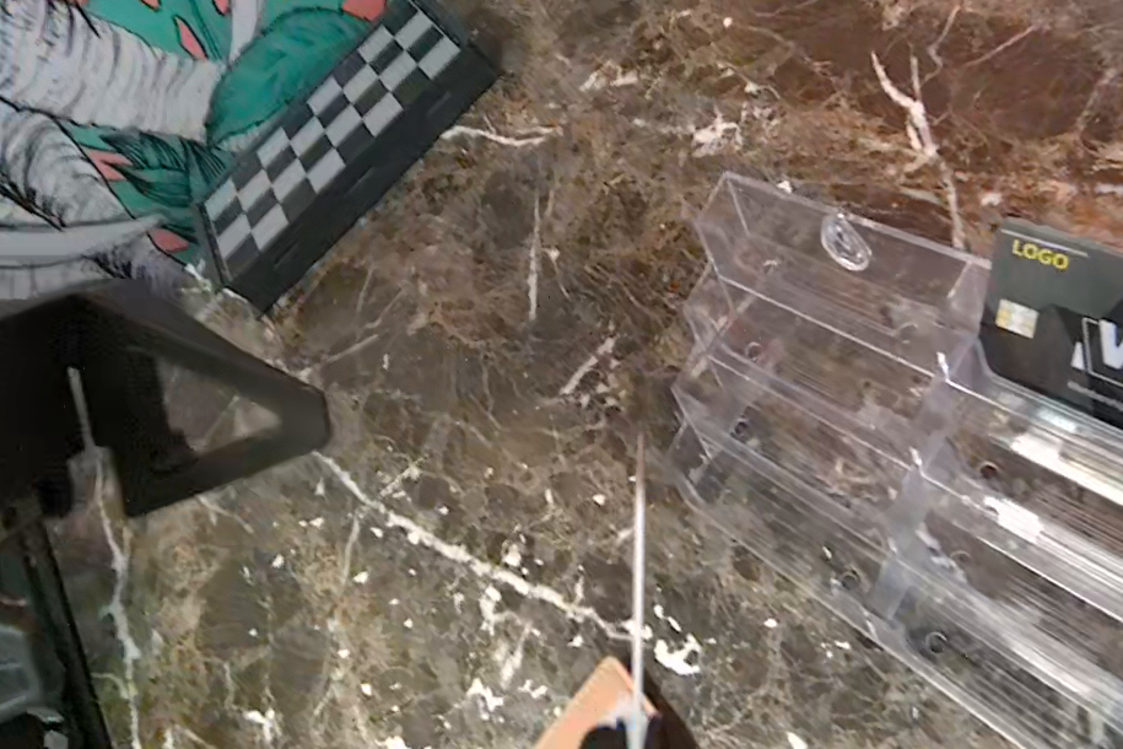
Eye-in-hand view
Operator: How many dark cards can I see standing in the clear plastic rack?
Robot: Just one
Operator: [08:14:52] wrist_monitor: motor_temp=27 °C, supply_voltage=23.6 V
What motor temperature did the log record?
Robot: The log recorded a motor temperature of 27 °C.
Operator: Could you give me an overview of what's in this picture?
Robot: A brown marble-patterned surface with white veins fills most of the view. On the right is a clear, tiered plastic rack with a dark card in it, while the left has a leafy patterned item next to a chequered strip, plus a black piece with a triangular opening. A thin pale rod and a tan object show at the bottom edge.
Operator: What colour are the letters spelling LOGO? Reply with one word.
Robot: Yellow
